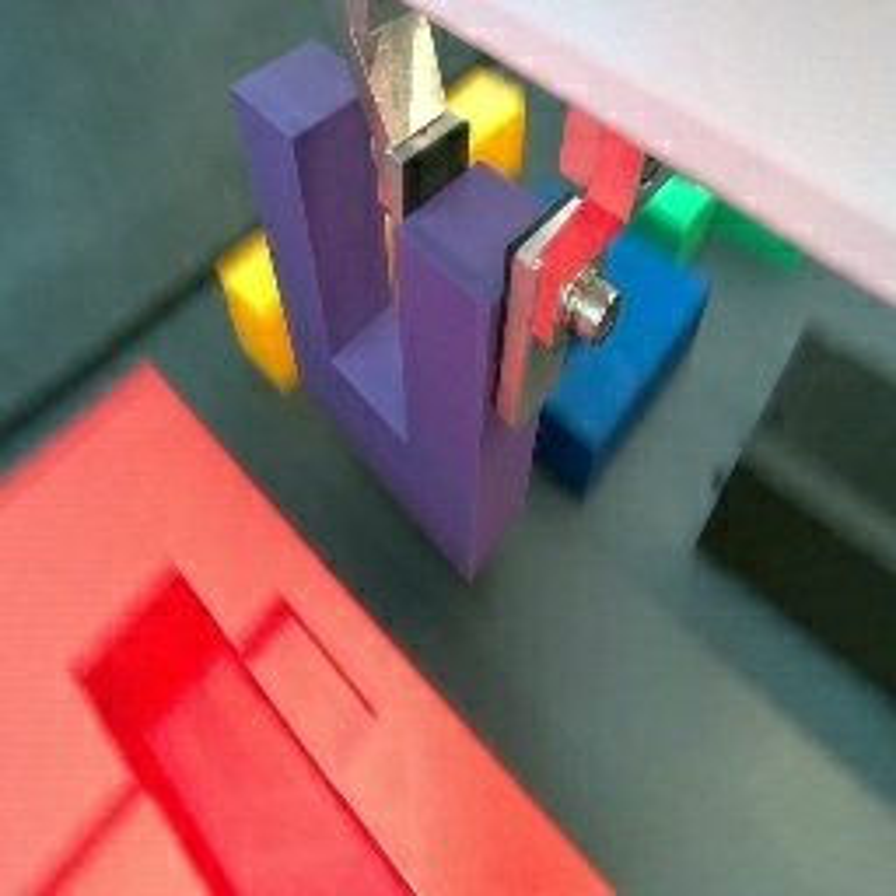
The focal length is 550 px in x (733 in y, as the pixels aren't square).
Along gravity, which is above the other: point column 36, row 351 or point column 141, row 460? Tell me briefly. Point column 141, row 460 is higher.
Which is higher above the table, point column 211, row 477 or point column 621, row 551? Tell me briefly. It's point column 211, row 477.
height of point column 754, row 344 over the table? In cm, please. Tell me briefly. Its height is 0.0 cm.
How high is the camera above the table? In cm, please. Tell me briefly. It's 20.1 cm up.
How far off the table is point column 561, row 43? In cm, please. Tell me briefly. It's 17.1 cm up.
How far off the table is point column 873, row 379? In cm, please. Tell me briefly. Its height is 3.4 cm.
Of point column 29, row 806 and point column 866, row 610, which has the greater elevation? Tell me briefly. Point column 29, row 806 is higher.
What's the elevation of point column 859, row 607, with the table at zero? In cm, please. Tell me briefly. It's 2.6 cm up.
